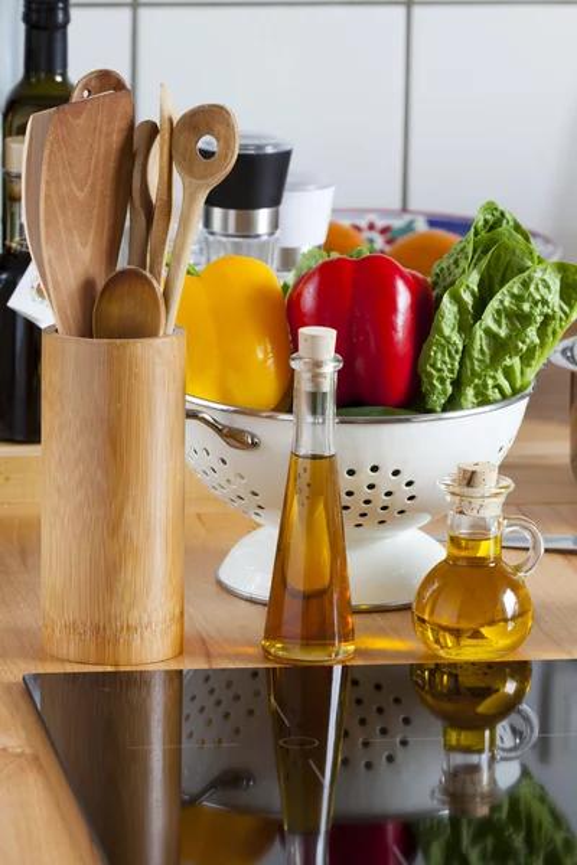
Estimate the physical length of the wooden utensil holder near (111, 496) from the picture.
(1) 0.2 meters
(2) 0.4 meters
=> (1)
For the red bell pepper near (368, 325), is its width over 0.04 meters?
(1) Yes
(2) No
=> (1)
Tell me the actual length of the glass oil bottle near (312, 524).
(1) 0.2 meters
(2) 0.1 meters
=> (1)
